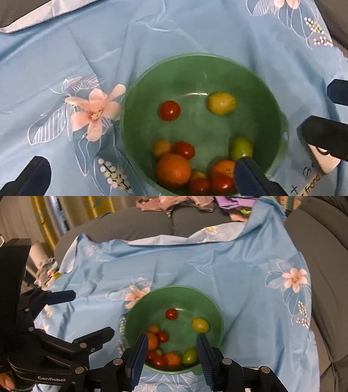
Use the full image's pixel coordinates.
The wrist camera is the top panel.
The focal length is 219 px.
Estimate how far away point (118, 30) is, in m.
0.46
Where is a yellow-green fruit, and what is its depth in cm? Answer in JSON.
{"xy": [221, 102], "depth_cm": 31.7}
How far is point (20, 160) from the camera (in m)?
0.30
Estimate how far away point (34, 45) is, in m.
0.48
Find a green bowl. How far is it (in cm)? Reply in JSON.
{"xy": [201, 58], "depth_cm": 30.8}
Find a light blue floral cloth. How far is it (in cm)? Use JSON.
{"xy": [19, 76], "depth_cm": 42.1}
